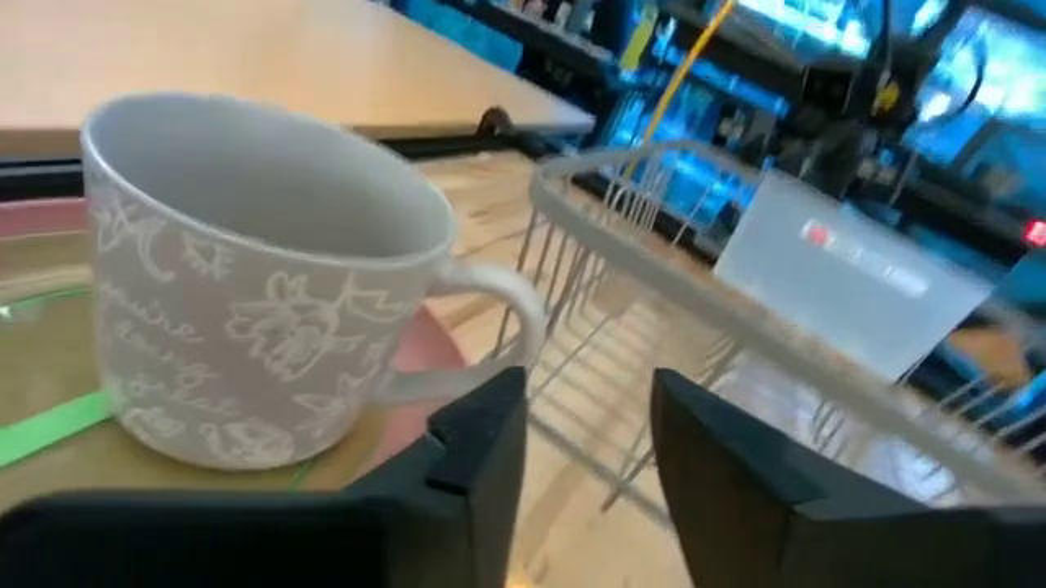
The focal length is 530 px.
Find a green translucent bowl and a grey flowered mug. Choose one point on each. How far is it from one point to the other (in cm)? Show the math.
Green translucent bowl: pixel (40, 428), depth ≈ 17.4 cm
Grey flowered mug: pixel (245, 294), depth ≈ 13.2 cm
Difference across the image ≈ 10.2 cm
Depth difference = 17.4 − 13.2 = 4.2 cm
Total distance = √(difference across the image² + depth difference²) = √(10.2² + 4.2²) = 11.0 cm
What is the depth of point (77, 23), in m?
0.52
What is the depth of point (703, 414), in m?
0.08
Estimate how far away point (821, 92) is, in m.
0.49
